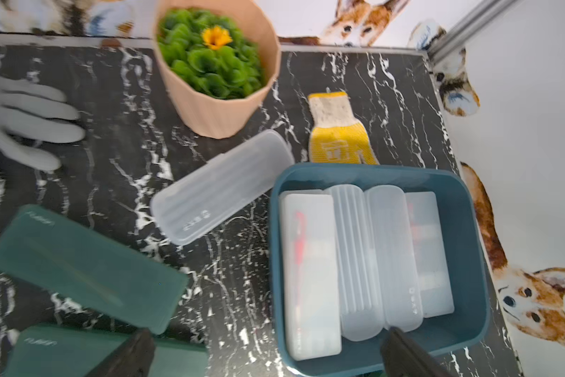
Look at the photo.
In this image, the closer of the teal storage box at column 448, row 332 and the plant pot at column 215, row 118 to the gripper's fingertips is the plant pot.
The vertical direction in the picture that takes the teal storage box at column 448, row 332 to the whole yellow glove is up.
the depth move for the plant pot at column 215, row 118 to reach the whole yellow glove, relative to the camera, is farther
Left/right direction to push the whole yellow glove to the plant pot at column 215, row 118: left.
